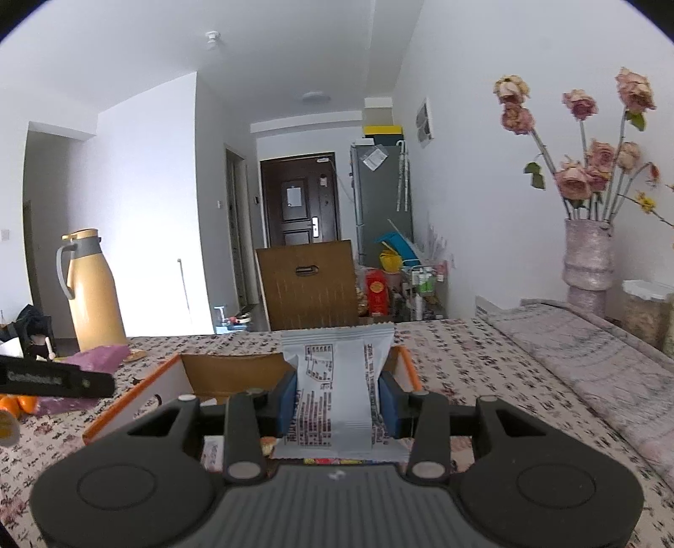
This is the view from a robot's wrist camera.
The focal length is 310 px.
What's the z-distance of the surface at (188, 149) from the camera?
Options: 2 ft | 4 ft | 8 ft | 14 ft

8 ft

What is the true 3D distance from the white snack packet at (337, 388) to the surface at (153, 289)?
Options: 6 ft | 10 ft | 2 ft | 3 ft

10 ft

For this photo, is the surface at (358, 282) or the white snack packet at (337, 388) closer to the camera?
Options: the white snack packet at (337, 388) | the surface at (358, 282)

the white snack packet at (337, 388)

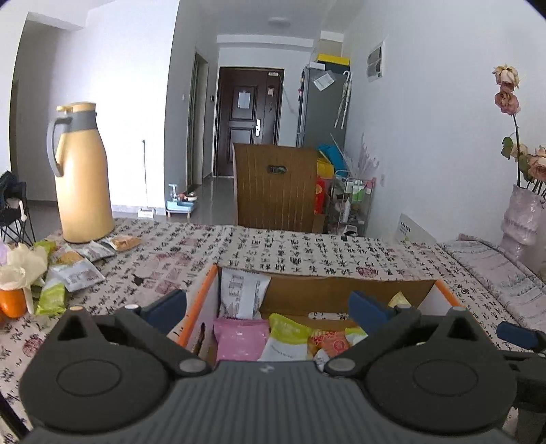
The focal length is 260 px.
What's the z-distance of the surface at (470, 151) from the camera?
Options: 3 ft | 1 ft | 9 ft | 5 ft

3 ft

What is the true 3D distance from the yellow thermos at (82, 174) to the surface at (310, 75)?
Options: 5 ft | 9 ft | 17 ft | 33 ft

9 ft

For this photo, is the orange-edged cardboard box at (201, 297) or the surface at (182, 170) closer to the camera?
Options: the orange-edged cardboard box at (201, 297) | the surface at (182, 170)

the orange-edged cardboard box at (201, 297)

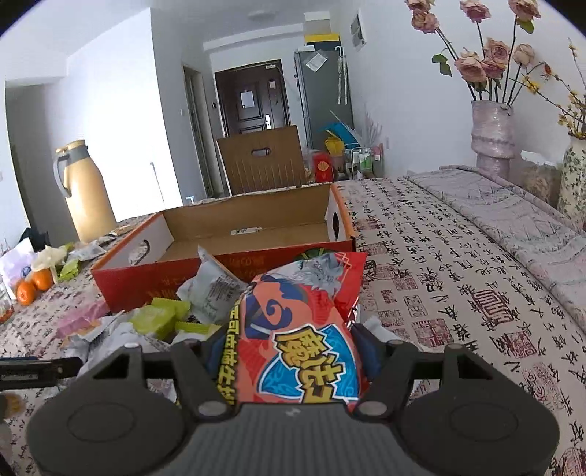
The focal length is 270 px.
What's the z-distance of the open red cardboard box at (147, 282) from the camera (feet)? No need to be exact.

1 ft.

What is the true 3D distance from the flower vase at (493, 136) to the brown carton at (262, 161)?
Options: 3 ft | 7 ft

3 ft

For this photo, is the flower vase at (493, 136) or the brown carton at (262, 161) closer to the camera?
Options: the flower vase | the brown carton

the flower vase

